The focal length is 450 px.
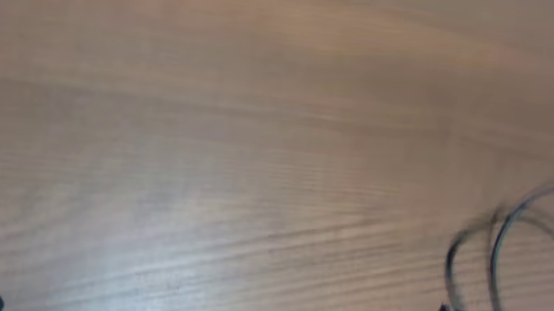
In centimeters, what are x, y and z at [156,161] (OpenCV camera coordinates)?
(-8.9, 0.5, 32.3)

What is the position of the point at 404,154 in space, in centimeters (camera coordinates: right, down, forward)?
(11.9, 0.0, 44.3)

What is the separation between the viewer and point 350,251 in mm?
366

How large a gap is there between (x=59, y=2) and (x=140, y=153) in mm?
144

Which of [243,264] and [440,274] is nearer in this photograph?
[243,264]

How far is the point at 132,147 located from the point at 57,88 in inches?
2.75

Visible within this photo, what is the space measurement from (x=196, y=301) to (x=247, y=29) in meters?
0.253

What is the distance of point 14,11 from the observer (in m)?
0.324

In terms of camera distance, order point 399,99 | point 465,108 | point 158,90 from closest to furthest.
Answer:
point 158,90 < point 399,99 < point 465,108

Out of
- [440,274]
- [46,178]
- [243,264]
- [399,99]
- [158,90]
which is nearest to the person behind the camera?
[46,178]

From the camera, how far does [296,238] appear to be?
1.143 ft

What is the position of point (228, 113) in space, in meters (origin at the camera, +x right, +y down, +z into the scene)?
(-0.041, -0.035, 0.372)

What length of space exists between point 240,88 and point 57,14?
6.23 inches

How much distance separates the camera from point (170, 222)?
307 mm

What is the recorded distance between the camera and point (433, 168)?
1.486 feet

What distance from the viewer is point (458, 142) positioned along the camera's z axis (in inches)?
19.21

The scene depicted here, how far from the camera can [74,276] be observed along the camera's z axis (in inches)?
10.37

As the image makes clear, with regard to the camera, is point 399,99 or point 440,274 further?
point 399,99

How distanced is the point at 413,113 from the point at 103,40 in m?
0.307

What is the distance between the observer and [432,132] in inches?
18.76

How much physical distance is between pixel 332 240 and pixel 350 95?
0.153 m

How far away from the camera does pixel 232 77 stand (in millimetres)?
390

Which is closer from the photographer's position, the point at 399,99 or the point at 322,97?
the point at 322,97
